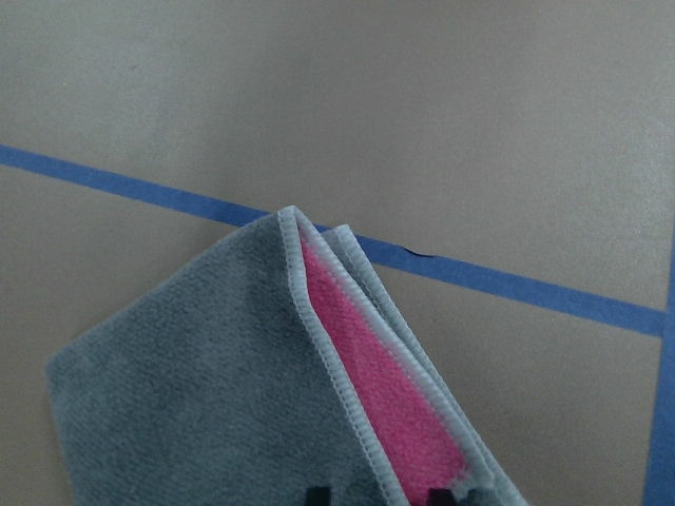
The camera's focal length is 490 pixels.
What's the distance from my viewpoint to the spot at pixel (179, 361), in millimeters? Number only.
188
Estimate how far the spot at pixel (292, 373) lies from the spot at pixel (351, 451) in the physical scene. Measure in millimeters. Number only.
34
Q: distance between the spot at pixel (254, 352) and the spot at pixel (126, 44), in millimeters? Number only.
191
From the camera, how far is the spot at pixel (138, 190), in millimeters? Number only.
230
